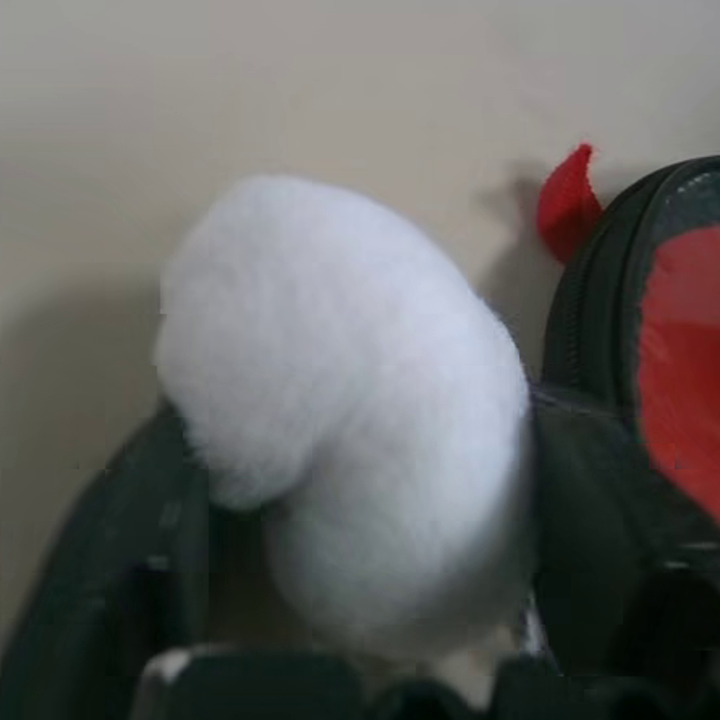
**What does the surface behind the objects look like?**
It is a plain, pale beige or greyish surface with soft shadows on it.

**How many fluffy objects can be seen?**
One

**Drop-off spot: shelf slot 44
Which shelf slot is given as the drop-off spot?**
The drop-off spot is shelf slot 44.

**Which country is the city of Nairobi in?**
Kenya

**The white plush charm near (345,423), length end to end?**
roughly 67 mm

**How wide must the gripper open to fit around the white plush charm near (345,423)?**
roughly 45 mm

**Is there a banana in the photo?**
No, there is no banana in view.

